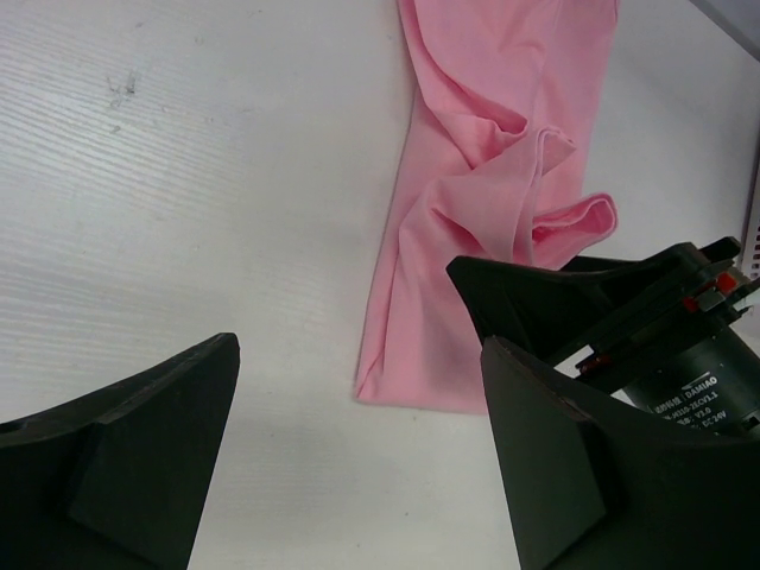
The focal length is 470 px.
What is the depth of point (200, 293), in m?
0.258
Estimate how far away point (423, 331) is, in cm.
31.5
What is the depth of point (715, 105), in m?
0.478
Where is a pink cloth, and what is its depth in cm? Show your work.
Position in the image: (511, 70)
Edges: (396, 190), (614, 215)
Size in the image = √((614 - 396)² + (215 - 190)²) = 219 px
Real size ≈ 15.2 cm
Distance = focal length × real size / size in the image = 470 × 15.2 / 219 = 32.6 cm
